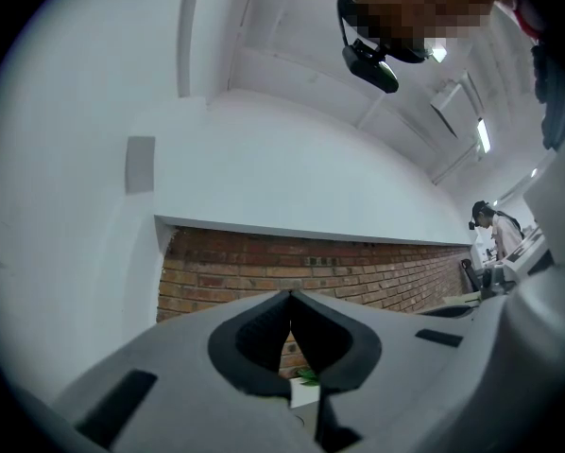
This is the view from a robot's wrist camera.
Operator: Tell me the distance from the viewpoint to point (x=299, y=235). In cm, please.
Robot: 69.8
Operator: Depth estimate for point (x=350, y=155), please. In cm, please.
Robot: 111.6
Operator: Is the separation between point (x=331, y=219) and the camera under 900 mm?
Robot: yep
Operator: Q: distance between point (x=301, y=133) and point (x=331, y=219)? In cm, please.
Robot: 80.4
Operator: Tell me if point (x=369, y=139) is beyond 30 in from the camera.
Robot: yep
